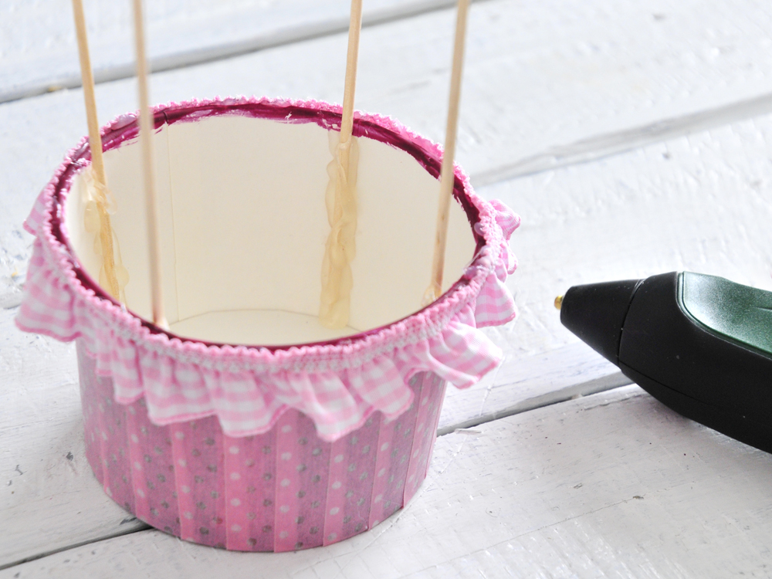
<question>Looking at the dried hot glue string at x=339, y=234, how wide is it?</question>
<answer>0.7 cm</answer>
